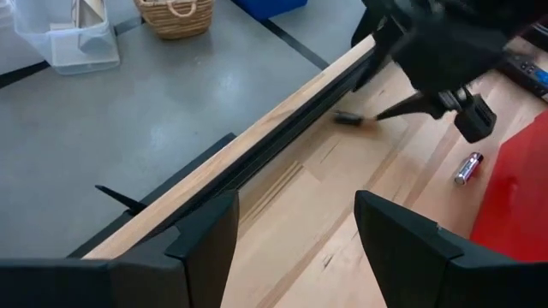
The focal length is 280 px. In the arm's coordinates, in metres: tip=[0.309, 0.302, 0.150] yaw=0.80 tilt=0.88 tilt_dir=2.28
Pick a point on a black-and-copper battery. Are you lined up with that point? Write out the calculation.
Black-and-copper battery: at (474, 159)
Spot straight below the gripper: (269, 267)
Error right in the image ≈ 0.237 m
Error up in the image ≈ 0.119 m
Image right, in the arm's axes = (cos(yaw), sin(yaw)) = (cos(0.80), sin(0.80)) = (0.697, 0.717)
Image up, in the arm's axes = (-sin(yaw), cos(yaw)) = (-0.717, 0.697)
Move = error right × image right + error up × image up = 0.237 × (0.697, 0.717) + 0.119 × (-0.717, 0.697) = (0.080, 0.253) m
New position = tip + move = (0.309, 0.302) + (0.080, 0.253) = (0.389, 0.555) m
Length of the move = √(0.080² + 0.253²) = 0.265 m
Lined up (within 0.02 m)? 0.265 ≥ 0.02, so no
